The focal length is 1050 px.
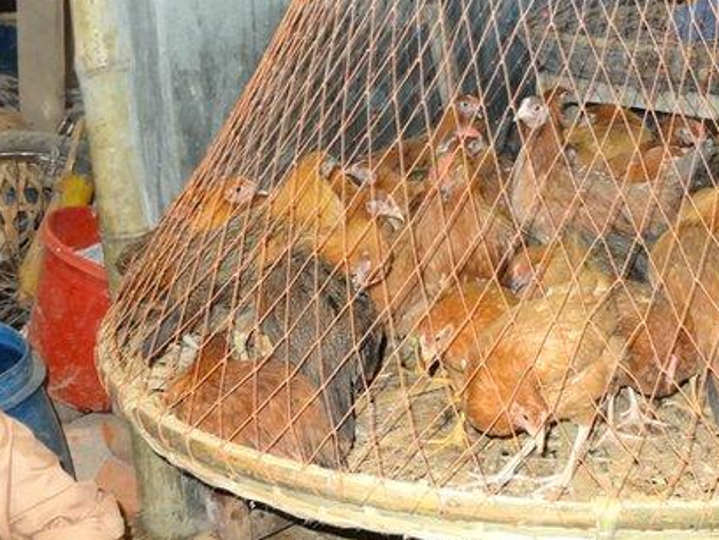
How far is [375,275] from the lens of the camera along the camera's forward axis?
2.29 meters

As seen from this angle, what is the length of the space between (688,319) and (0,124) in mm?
2887

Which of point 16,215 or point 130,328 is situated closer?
point 130,328

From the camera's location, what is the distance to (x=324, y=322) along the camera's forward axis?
2.24 metres

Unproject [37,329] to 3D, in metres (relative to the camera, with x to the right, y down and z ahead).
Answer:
(-1.03, 0.20, 3.59)

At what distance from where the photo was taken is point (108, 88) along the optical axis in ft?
8.72

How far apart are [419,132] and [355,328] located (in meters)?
1.53

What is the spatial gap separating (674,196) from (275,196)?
0.98m

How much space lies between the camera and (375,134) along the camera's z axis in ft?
11.0

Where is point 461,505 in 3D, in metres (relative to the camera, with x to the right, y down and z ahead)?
(0.16, 0.37, 1.62)

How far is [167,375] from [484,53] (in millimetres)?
2298

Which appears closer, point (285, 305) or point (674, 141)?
point (285, 305)

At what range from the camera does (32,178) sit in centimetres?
397

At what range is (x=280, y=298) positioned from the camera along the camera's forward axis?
7.05ft

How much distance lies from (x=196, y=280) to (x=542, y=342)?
766 mm

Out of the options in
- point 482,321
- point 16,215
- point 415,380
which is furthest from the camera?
point 16,215

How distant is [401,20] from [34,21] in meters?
1.76

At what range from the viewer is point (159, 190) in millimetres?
2884

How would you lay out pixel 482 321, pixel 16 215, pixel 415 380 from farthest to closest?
pixel 16 215, pixel 415 380, pixel 482 321

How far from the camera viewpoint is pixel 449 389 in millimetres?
2317

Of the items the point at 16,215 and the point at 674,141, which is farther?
the point at 16,215

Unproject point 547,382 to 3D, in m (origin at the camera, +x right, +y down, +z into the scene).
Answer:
(0.35, 0.21, 1.90)

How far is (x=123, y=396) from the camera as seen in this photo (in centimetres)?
207
